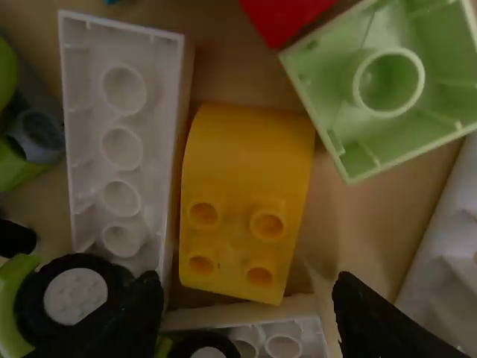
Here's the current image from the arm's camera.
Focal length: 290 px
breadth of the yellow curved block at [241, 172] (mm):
32
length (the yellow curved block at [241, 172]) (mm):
54
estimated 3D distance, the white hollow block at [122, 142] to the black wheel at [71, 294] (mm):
47
